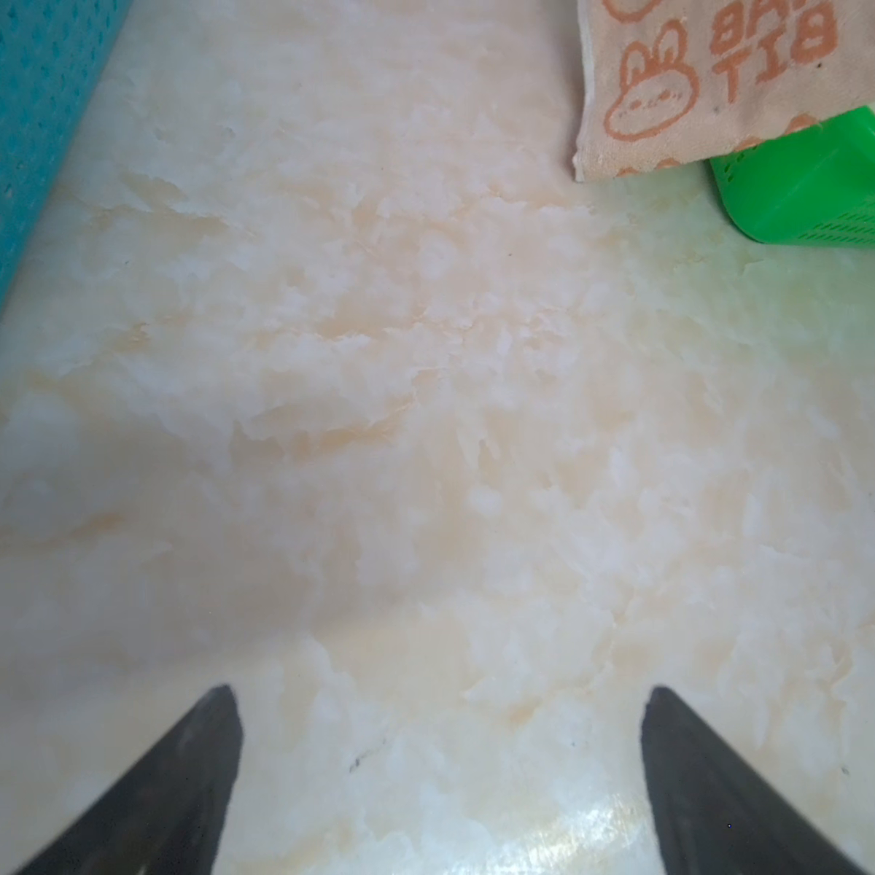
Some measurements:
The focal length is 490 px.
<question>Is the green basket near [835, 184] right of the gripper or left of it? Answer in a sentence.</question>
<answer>Horizontally, the green basket near [835, 184] is offset from the gripper to the right.</answer>
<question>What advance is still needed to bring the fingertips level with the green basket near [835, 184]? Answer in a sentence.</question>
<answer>Along where the gripper points, the separation between its tips and the green basket near [835, 184] is 22.7 centimetres.</answer>
